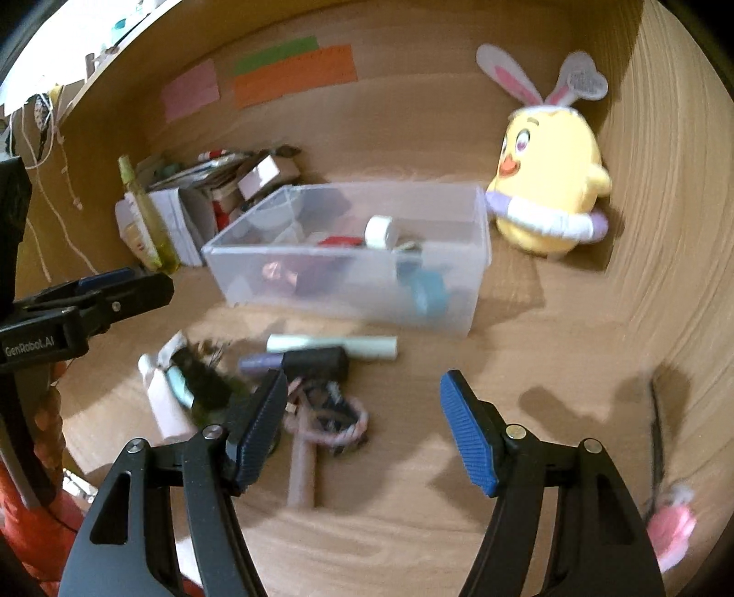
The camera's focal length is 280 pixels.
Check which of the surface at (270, 183) and the pink stick located at (300, 473) is farther from the camera.
(A) the surface at (270, 183)
(B) the pink stick located at (300, 473)
Answer:
A
So how far away from us is the black cylinder located at (316, 363) in this picture?
(A) 19.3 centimetres
(B) 11.7 centimetres
(C) 32.0 centimetres
(D) 7.0 centimetres
Answer:
A
In this picture, how far from the camera is the yellow plush chick located at (550, 183)?
(A) 14.7 centimetres
(B) 29.9 centimetres
(C) 20.9 centimetres
(D) 42.7 centimetres
Answer:
C
Estimate the distance from the camera to the surface at (212, 108).
(A) 36.2 centimetres
(B) 55.1 centimetres
Answer:
A
Depth reading at the surface at (249, 287)?
(A) 27.2 centimetres
(B) 50.3 centimetres
(C) 14.7 centimetres
Answer:
A
